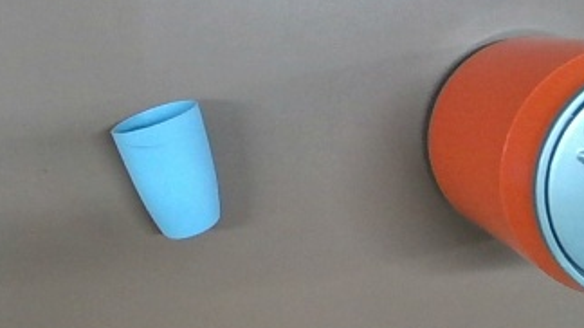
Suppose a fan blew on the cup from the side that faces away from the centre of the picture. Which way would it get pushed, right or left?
Right
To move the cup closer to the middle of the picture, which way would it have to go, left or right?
Right
